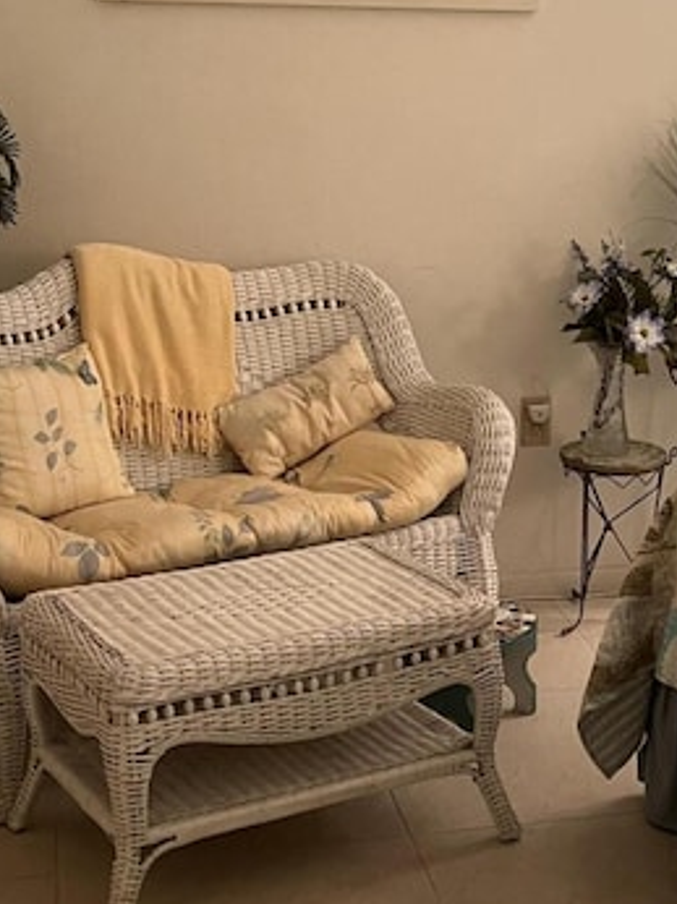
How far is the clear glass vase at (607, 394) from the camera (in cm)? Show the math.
Edges: (609, 346), (605, 455)
Real size ≈ 26.4 cm
Apparent size = sqrt((609 - 605)^2 + (455 - 346)^2) = 109 px
Focal length ≈ 1660 px
Depth = focal length * real size / apparent size = 1660 * 26.4 / 109 = 402.1 cm
